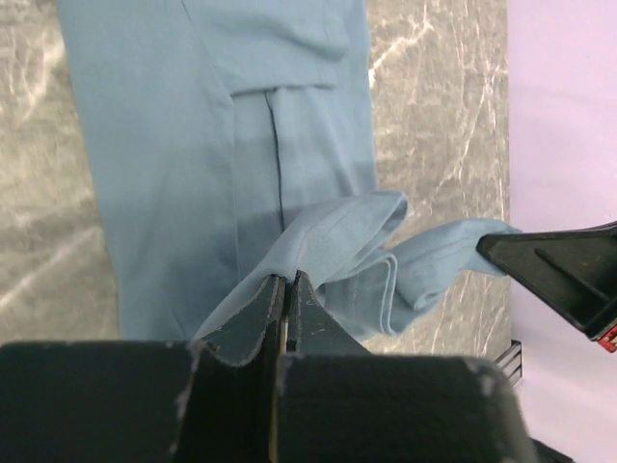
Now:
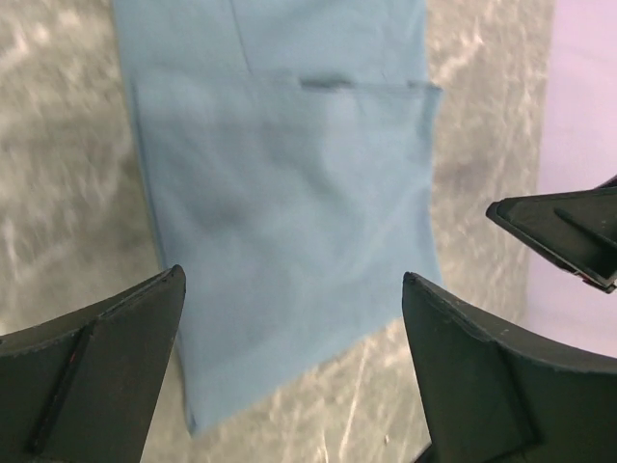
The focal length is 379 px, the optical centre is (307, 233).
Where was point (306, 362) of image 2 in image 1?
hidden
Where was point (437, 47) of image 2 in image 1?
[383, 24]
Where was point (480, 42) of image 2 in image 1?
[430, 28]
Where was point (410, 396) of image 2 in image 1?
hidden
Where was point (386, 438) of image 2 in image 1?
hidden
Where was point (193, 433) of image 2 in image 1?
hidden
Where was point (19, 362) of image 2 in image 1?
on the gripper
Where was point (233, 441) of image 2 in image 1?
hidden
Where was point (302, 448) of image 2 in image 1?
hidden
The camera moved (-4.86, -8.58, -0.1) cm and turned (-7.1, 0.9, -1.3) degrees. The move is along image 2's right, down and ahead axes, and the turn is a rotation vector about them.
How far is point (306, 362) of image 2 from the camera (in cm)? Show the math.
Same point in image 1: hidden, so can't triangulate
Depth by eye ≈ 31.7 cm
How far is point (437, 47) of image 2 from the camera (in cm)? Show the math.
Same point in image 1: (383, 24)
Lens distortion: small
With the camera's turn undone = (383, 24) rotated by (7.1, -0.9, 1.3) degrees = (388, -39)
Parallax in y = -39 − 47 = -86 px
Pixels from centre = -39 − 233 = -272 px
Depth = (focal length × move down − pixels from centre × move ahead) / parallax = (379 × (-8.58) − (-272) × (-0.1)) / (-86) = (-3251.82 − 27.2) / (-86) = -3279.02 / (-86) = 38.1 cm
